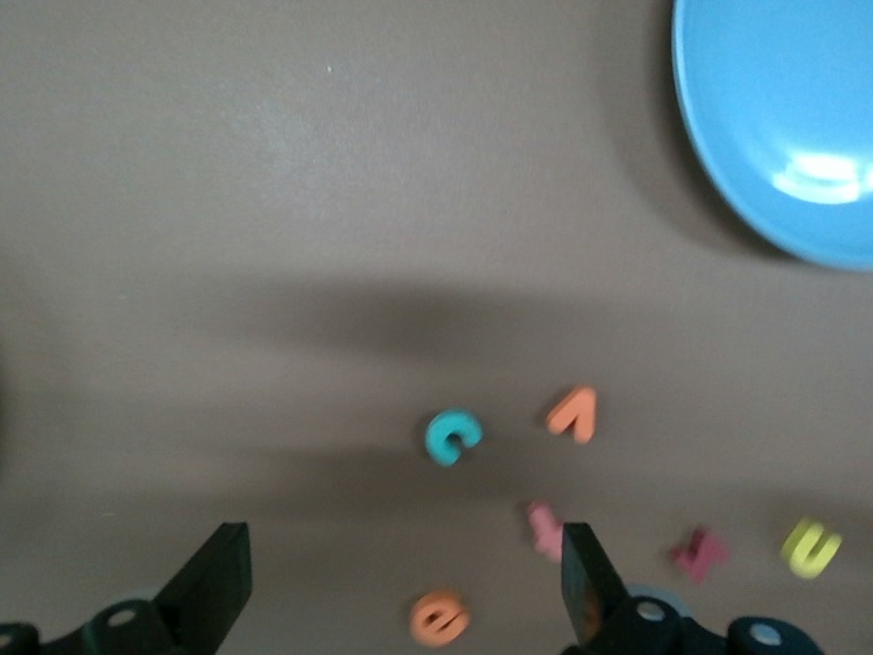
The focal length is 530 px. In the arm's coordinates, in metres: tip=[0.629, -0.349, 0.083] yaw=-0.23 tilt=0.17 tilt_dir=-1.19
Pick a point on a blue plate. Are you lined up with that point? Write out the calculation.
Blue plate: at (774, 74)
Spot straight below the gripper: (400, 421)
Offset right in the picture ≈ 0.173 m
Offset up in the picture ≈ 0.156 m
Picture right, in the arm's axes = (cos(yaw), sin(yaw)) = (cos(-0.23), sin(-0.23)) = (0.974, -0.228)
Picture up, in the arm's axes = (-sin(yaw), cos(yaw)) = (0.228, 0.974)
Move = offset right * picture right + offset up * picture up = 0.173 * (0.974, -0.228) + 0.156 * (0.228, 0.974) = (0.204, 0.112) m
New position = tip + move = (0.629, -0.349) + (0.204, 0.112) = (0.833, -0.237) m
Distance to move = sqrt(0.204^2 + 0.112^2) = 0.233 m
Lined up (within 0.02 m)? 0.233 >= 0.02, so no
